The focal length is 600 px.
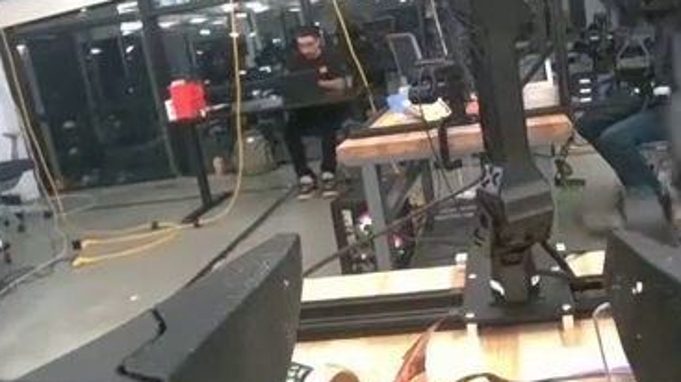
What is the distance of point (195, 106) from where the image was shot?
4.675 m

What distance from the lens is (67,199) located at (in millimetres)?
5649

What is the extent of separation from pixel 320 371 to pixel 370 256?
2.137 m

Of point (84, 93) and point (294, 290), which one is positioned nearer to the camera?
point (294, 290)

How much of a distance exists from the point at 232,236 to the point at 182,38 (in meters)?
1.747

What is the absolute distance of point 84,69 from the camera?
17.008 ft

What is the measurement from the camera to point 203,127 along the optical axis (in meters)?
4.930

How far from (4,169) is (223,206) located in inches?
68.10

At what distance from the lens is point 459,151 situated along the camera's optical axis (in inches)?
76.12

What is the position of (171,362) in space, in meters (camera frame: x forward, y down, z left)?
(0.064, 0.017, 0.017)

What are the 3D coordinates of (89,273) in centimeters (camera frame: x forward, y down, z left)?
(414.0, 52.8, 161.1)

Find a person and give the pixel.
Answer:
(308, 63)

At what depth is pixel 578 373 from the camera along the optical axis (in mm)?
566

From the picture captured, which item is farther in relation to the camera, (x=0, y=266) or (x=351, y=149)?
(x=0, y=266)

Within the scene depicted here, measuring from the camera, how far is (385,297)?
0.797 meters

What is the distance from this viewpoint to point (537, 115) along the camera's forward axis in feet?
6.407

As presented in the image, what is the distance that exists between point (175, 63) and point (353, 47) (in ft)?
5.189

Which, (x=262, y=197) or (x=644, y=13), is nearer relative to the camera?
(x=644, y=13)
